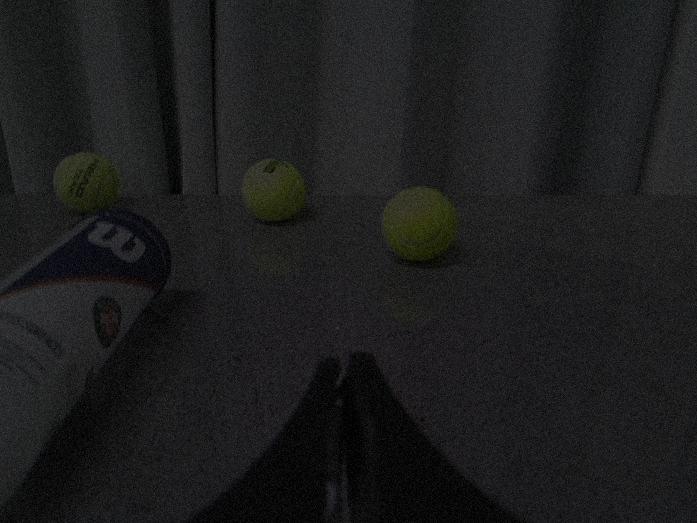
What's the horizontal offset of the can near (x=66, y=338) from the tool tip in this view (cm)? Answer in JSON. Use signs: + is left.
{"left_cm": 14.8}
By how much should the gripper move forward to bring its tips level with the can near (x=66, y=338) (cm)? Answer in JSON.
{"result_cm": 14.6}
